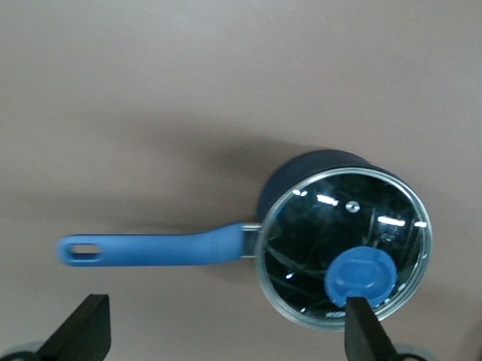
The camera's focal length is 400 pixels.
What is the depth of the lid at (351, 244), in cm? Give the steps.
Real size ≈ 16.7 cm
Edge pixels: (258, 270), (430, 224)
Size in the image = √((430 − 258)² + (270 − 224)²) = 178 px
Depth = focal length × real size ÷ size in the image = 400 × 16.7 ÷ 178 = 37.5 cm
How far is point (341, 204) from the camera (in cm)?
36.1
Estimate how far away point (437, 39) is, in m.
0.425
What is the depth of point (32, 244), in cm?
44.3
